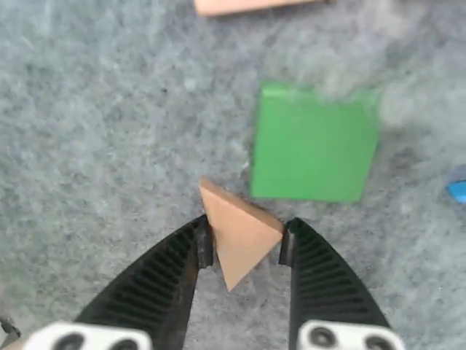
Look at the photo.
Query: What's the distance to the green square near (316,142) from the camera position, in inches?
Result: 3.8 in
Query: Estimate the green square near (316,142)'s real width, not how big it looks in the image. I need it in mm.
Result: 36 mm
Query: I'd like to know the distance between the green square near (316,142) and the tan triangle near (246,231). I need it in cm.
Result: 3.8 cm
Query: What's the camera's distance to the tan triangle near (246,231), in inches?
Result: 4.4 in
